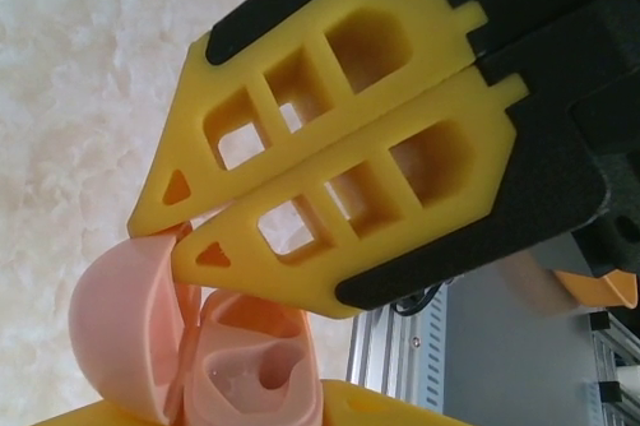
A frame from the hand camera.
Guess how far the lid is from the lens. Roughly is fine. 3 in, roughly.
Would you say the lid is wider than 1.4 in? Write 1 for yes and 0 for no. 0
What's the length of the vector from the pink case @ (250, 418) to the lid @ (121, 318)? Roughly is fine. It's about 1 in.
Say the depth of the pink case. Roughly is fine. The depth is 3 in.
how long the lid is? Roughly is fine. Around 1 in long.
